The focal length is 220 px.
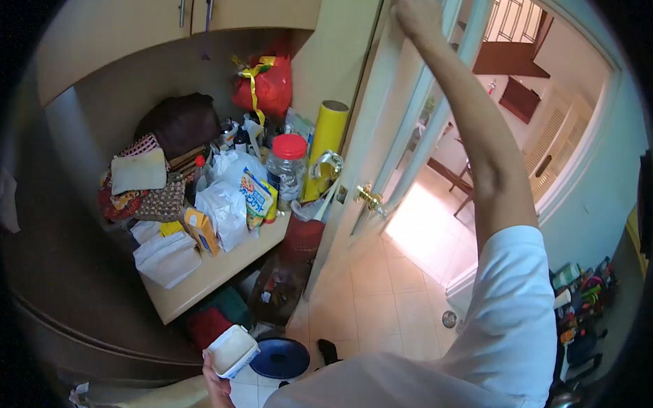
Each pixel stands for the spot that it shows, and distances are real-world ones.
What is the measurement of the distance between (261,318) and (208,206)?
2.971 feet

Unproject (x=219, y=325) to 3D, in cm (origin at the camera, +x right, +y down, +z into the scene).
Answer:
(-46.0, 51.8, 72.8)

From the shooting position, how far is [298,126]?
0.734 meters

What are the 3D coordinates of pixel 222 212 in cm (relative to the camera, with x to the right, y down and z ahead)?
(-30.0, 2.6, 56.8)

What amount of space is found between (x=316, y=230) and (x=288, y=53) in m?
0.622

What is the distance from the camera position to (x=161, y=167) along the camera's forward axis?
1.741ft

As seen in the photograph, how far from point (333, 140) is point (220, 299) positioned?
799mm

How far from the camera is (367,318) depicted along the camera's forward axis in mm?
1331

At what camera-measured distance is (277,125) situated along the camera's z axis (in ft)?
2.733

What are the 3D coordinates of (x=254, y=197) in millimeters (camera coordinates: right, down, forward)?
(-230, -22, 666)

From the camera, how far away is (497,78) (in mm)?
1530

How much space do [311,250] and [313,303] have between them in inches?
26.92

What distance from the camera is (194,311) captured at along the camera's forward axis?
68.4 cm

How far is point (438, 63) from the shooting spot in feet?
0.697

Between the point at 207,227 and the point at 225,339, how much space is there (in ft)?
0.979

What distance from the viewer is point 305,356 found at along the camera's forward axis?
0.915 metres

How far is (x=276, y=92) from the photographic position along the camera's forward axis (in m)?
0.622
